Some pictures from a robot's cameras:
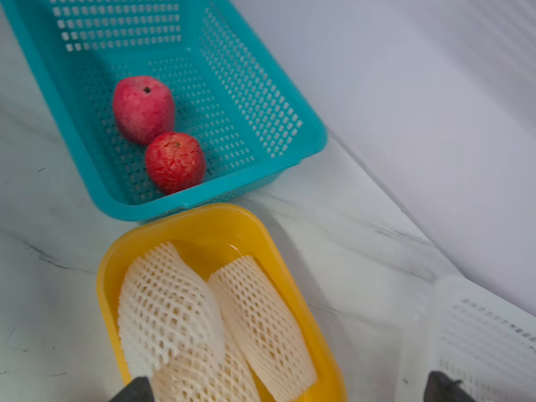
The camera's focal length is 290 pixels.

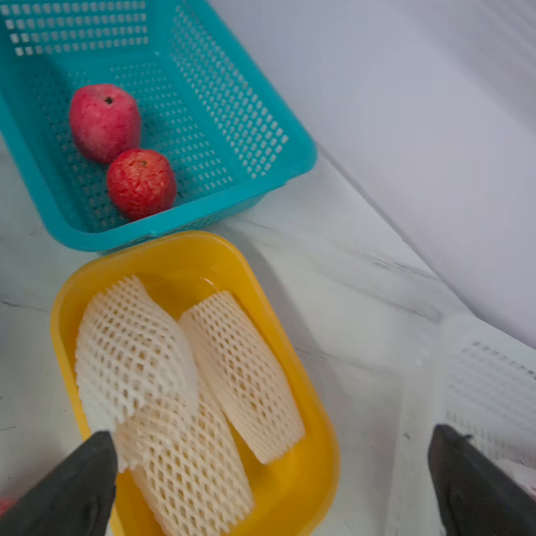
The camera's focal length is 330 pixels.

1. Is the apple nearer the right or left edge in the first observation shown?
left
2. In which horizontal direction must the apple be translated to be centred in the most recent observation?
right
